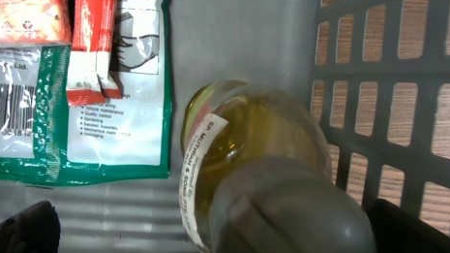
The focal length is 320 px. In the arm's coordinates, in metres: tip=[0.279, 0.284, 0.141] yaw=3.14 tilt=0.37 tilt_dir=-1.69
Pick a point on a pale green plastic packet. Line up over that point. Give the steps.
Pale green plastic packet: at (32, 150)
Going straight down, the gripper lands at: (211, 217)
Offset right in the image ≈ -0.107 m
Offset up in the image ≈ -0.003 m
Image right, in the arm's axes = (cos(yaw), sin(yaw)) = (cos(3.14), sin(3.14)) = (-1.000, 0.002)
Image up, in the arm's axes = (-sin(yaw), cos(yaw)) = (-0.002, -1.000)
Move = offset right · image right + offset up · image up = -0.107 · (-1.000, 0.002) + (-0.003) · (-0.002, -1.000) = (0.107, 0.003) m
Goal = tip + move = (0.279, 0.284) + (0.107, 0.003) = (0.386, 0.287) m
Length of the move = √(0.107² + 0.003²) = 0.107 m
Lined up to begin with (within 0.02 m)? 0.107 ≥ 0.02, so no
